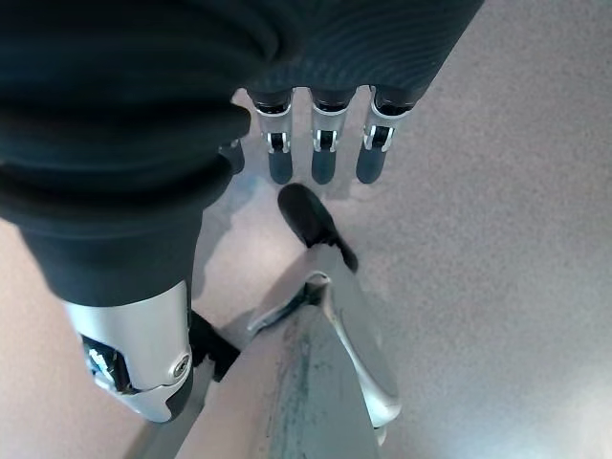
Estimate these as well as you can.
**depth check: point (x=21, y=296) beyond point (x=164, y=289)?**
yes

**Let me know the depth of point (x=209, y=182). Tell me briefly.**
Around 2.7 inches.

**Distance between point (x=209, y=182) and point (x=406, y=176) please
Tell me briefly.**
Somewhere around 19.6 inches.

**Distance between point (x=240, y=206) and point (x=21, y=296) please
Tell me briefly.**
Roughly 20.2 inches in a straight line.

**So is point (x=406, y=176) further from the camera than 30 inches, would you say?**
no

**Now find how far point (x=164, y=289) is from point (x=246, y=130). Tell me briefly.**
Straight line: 1.8 inches.

